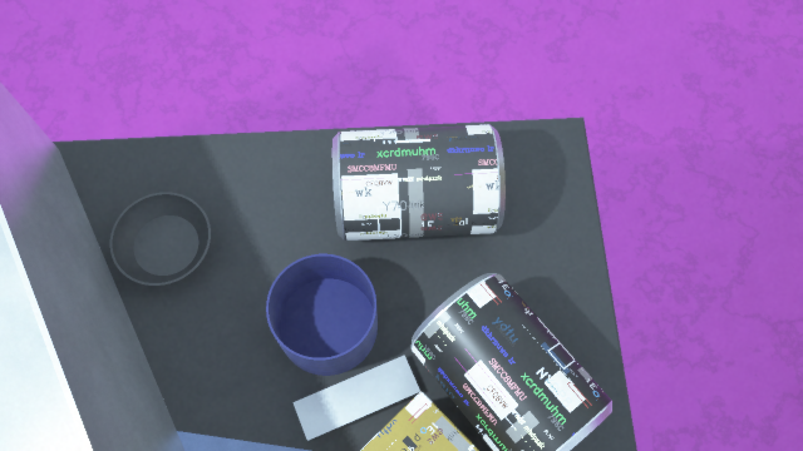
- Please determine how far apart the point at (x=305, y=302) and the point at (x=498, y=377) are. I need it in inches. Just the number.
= 6
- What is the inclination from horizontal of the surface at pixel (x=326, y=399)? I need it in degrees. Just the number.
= 0
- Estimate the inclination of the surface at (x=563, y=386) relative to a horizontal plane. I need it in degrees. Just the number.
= 19
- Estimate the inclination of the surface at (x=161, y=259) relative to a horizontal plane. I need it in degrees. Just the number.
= 0
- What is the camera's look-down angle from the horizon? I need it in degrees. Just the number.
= 68
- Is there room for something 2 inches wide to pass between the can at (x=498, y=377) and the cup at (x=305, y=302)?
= No
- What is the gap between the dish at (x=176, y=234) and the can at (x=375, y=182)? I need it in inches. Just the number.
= 3
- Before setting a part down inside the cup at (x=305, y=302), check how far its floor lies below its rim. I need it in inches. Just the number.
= 2
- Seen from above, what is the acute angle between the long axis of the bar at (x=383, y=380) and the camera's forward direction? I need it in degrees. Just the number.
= 66
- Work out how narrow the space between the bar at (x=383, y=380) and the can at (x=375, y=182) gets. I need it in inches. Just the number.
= 3
